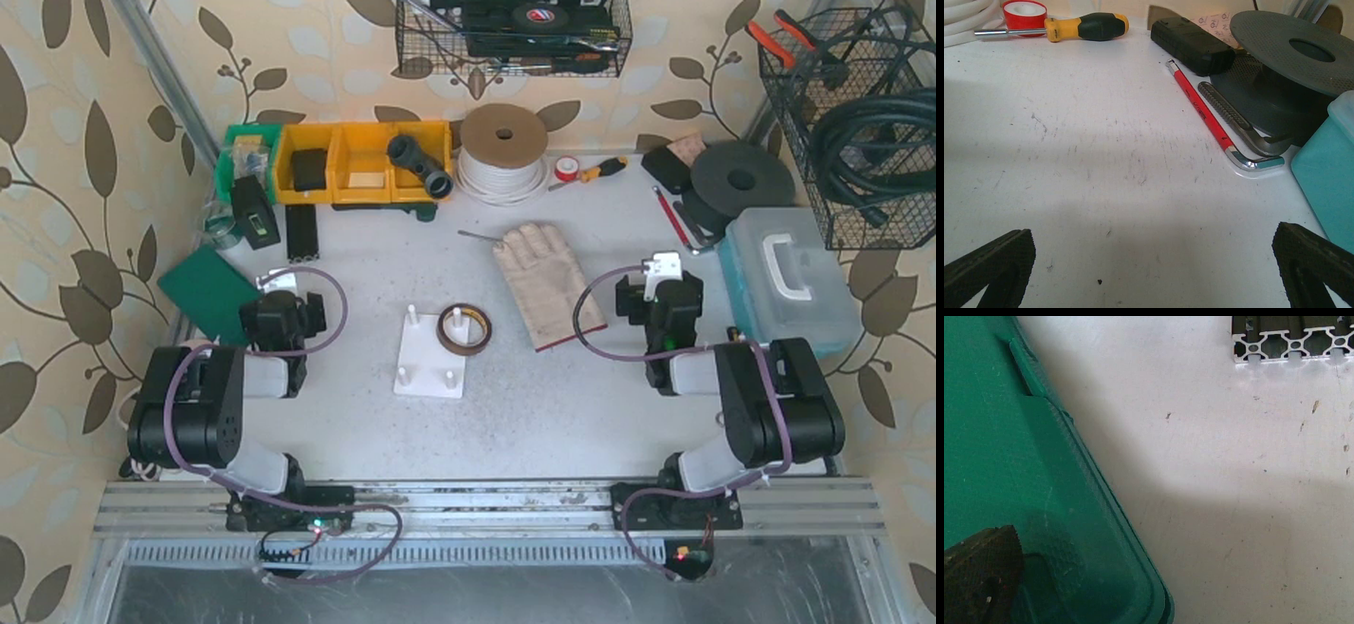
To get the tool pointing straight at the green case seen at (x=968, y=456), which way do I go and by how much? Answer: 7.8 cm left and 0.6 cm up
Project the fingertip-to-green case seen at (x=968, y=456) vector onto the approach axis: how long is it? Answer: 3.7 cm
